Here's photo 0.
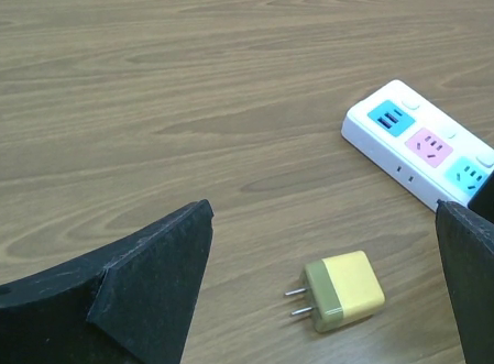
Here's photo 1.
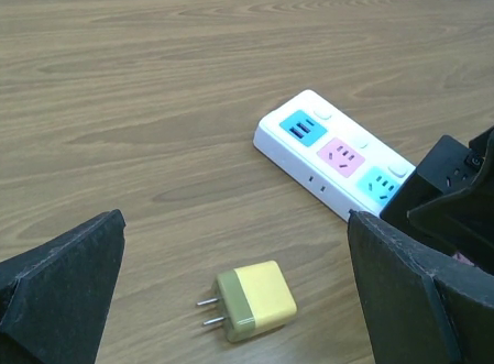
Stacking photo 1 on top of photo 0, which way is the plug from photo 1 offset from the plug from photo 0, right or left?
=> left
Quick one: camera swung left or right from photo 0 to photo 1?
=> right
